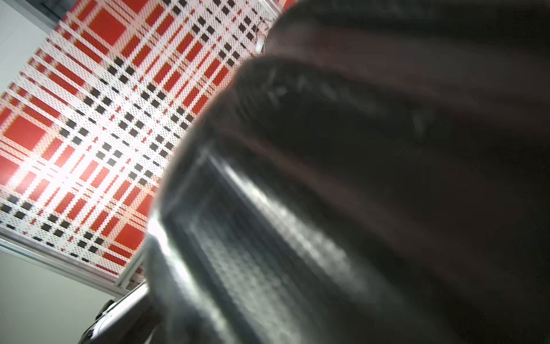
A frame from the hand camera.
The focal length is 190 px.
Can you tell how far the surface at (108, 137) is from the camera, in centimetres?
61.4 centimetres.

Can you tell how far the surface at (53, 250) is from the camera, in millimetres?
614 millimetres.

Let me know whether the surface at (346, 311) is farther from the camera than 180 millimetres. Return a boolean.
False

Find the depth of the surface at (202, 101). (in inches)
27.0 inches.

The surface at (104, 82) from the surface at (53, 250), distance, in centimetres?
52.0 centimetres.

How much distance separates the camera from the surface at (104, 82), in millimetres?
589 millimetres.

